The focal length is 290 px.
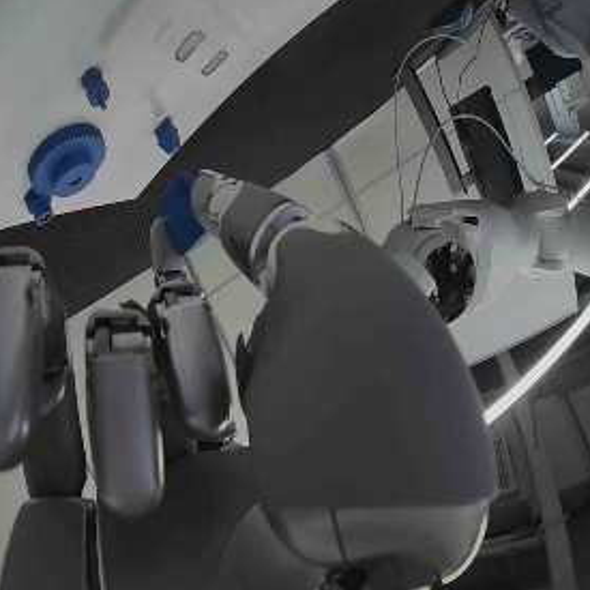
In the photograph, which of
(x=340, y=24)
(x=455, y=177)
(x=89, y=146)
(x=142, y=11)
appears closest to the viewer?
(x=142, y=11)

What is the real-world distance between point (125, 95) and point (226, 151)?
1.010ft

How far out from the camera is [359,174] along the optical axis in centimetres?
139.3

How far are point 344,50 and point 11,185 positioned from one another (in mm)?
420

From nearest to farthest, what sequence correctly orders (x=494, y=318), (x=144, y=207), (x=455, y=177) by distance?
1. (x=144, y=207)
2. (x=455, y=177)
3. (x=494, y=318)

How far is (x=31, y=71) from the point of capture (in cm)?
8.4

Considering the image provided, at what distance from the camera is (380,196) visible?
1.406 meters

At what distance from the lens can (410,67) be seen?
65.6 centimetres

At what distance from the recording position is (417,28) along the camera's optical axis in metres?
0.435

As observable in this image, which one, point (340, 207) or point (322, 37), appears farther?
point (340, 207)

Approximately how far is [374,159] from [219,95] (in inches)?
49.46

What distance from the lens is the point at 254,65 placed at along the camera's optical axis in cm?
23.6

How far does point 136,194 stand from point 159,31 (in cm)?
23.5

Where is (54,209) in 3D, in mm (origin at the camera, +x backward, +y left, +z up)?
(-204, 222, 64)

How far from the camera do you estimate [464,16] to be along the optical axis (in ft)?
1.291

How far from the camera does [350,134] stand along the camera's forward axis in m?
1.327

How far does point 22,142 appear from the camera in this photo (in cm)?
11.4

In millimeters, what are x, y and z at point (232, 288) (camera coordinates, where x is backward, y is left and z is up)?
(-1488, 323, 26)

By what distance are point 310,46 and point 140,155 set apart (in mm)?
219

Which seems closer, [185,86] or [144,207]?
[185,86]

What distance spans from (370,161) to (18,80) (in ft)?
4.746

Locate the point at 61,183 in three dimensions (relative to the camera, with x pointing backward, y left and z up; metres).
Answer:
(-0.155, 0.164, 0.064)

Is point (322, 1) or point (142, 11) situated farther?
point (322, 1)
